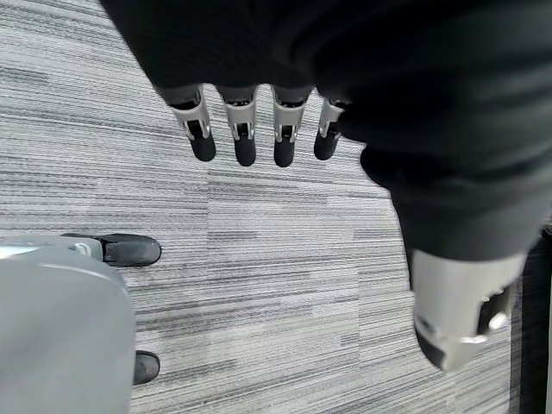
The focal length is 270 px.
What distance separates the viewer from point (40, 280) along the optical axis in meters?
0.153

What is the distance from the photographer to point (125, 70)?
55.2cm

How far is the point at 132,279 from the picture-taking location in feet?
1.814

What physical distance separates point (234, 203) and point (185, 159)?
0.143 meters

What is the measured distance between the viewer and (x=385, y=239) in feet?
2.723

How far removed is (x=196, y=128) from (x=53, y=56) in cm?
58.8

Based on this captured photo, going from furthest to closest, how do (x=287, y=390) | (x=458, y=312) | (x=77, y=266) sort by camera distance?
1. (x=287, y=390)
2. (x=77, y=266)
3. (x=458, y=312)

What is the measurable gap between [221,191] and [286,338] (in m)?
0.407

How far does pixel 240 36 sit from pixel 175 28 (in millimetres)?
16

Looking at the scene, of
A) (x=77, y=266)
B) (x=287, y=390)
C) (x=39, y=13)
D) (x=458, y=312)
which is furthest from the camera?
(x=287, y=390)

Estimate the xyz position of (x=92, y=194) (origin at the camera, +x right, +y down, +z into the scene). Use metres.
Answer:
(-0.371, -0.055, 0.531)

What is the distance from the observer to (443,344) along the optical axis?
8.0 centimetres

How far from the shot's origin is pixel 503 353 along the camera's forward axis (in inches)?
43.30

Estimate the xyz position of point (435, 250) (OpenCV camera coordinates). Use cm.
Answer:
(3.8, 0.7, 6.6)

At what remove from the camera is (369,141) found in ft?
0.213

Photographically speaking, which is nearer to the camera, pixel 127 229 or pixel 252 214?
pixel 127 229

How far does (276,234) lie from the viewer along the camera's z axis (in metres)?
0.682

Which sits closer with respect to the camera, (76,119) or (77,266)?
(77,266)

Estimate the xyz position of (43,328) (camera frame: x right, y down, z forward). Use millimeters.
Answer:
(-137, 61, 154)

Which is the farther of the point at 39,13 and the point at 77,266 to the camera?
the point at 39,13

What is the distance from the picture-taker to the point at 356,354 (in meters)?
0.789

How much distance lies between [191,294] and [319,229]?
36.1 cm

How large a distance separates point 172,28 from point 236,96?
6.5 centimetres
